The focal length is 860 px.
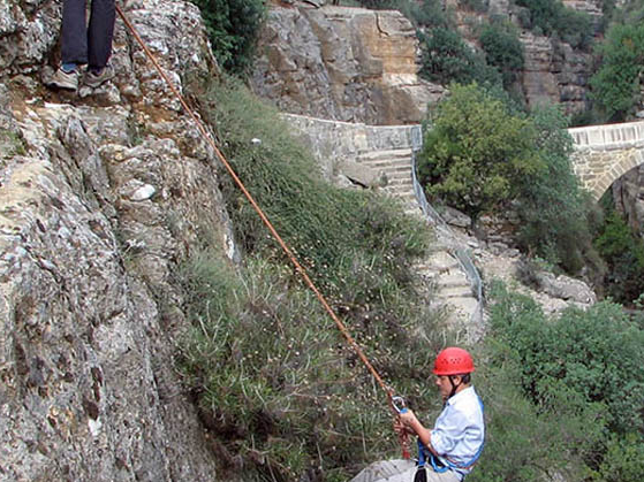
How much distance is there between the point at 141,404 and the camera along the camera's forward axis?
12.1ft

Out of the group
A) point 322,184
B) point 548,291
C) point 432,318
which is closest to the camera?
point 432,318

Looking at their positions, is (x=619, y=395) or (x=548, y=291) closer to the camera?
(x=619, y=395)

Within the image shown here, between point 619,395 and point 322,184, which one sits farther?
point 619,395

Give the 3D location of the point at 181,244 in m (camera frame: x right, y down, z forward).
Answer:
(-0.79, 0.02, 5.05)

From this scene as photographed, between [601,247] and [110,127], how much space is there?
83.6ft

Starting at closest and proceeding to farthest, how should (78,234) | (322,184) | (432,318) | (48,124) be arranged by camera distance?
(78,234) < (48,124) < (432,318) < (322,184)

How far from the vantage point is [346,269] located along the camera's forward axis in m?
7.27

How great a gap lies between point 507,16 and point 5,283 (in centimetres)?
4892

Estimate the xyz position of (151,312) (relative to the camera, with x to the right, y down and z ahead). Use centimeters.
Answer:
(-82, 34, 430)

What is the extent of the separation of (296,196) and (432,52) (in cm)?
3036

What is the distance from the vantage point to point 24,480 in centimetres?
287

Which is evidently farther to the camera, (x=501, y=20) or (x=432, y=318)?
(x=501, y=20)

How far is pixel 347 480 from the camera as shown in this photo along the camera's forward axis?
204 inches

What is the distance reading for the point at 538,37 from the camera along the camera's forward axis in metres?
47.3

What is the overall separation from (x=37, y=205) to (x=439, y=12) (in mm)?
40642

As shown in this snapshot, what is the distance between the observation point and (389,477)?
469 cm

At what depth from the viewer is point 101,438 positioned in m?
3.34

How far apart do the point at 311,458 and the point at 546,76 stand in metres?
43.3

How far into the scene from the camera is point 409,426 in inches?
180

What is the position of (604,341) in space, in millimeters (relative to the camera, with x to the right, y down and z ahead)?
(4133, 1468, 12296)

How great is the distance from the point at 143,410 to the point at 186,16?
4155 millimetres

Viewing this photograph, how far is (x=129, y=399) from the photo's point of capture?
3611mm
